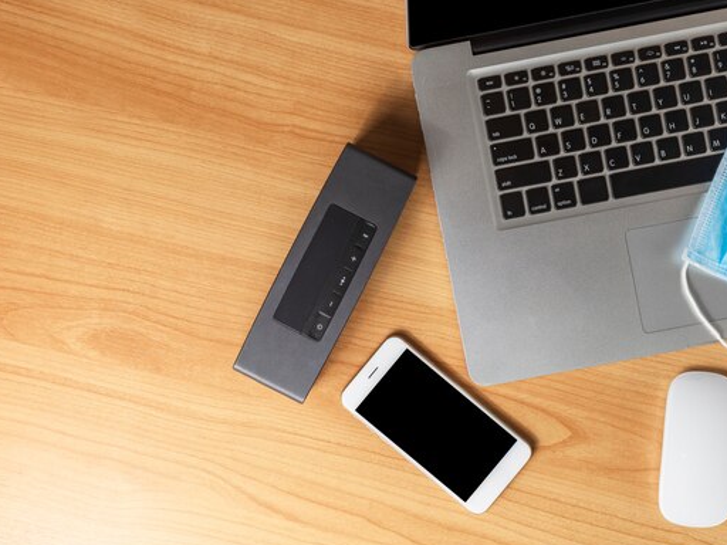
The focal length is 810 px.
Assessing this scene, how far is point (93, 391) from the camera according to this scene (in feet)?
2.33

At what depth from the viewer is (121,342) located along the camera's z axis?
71cm

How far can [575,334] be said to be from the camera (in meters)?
0.68

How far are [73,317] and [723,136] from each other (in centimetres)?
57

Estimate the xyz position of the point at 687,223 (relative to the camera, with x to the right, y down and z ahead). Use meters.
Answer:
(0.27, -0.04, 0.68)

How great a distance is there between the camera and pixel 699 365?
71cm

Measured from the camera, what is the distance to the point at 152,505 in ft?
2.33

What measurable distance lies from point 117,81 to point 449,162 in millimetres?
299

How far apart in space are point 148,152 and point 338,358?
0.81ft

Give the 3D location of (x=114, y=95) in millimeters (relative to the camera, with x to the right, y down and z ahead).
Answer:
(-219, -156, 705)

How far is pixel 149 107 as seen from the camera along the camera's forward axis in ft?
2.32

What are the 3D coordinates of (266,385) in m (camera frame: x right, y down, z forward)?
(-0.08, 0.09, 0.67)

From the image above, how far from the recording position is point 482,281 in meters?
0.68

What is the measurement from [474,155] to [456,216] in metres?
0.05

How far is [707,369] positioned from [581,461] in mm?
135

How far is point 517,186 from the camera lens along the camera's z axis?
2.20ft

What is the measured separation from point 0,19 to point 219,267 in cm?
29

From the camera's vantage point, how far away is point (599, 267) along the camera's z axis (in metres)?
0.67
